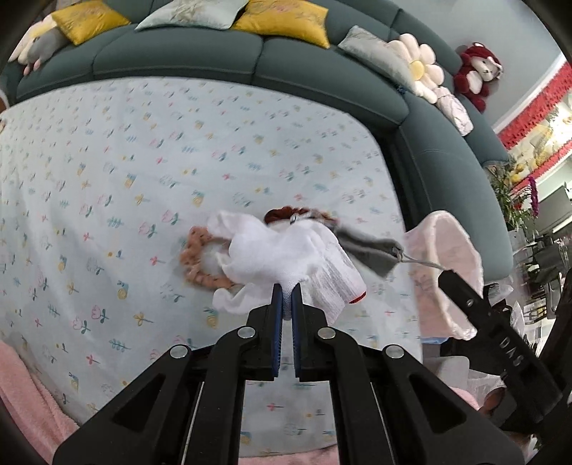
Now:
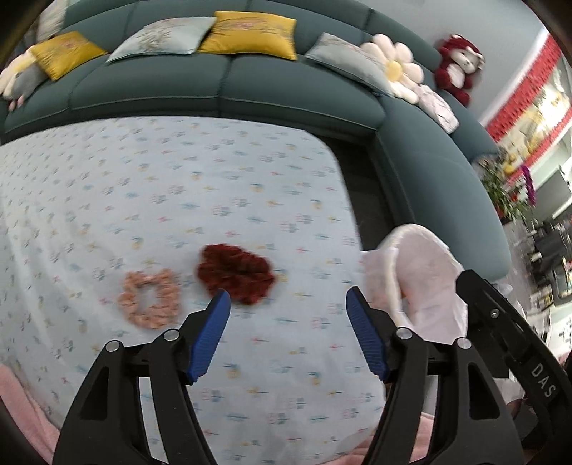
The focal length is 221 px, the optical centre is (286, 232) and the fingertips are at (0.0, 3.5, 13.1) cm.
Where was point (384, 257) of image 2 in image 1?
[425, 235]
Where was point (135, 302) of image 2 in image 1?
[199, 260]
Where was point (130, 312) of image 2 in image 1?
[192, 272]
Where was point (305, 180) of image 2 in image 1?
[356, 158]
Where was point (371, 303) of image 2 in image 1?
[413, 275]
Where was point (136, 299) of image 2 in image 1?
[200, 257]
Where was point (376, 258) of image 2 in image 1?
[417, 236]
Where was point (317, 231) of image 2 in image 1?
[371, 205]
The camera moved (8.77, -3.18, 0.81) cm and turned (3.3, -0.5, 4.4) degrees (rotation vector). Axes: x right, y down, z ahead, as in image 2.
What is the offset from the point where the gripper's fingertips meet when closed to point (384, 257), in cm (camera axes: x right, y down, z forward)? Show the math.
Same point in image 1: (425, 235)
Lens distortion: too large to triangulate
Estimated depth ≈ 29.8 cm
Right of the camera ≈ 14.2 cm
Down from the camera ≈ 3.6 cm
Offset = (right, down, depth) - fingertips = (14.2, 3.6, 29.8) - (0.0, 3.5, 13.1) = (14.2, 0.1, 16.7) cm
Would the fingertips close on that exact spot? no
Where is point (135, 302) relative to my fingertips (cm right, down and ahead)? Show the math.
Same point in image 1: (199, 260)
Lens distortion: too large to triangulate
Estimated depth ≈ 19.5 cm
Right of the camera ≈ -17.0 cm
Down from the camera ≈ 7.8 cm
Offset = (right, down, depth) - fingertips = (-17.0, 7.8, 19.5) - (0.0, 3.5, 13.1) = (-17.0, 4.3, 6.4) cm
Would the fingertips close on that exact spot? no
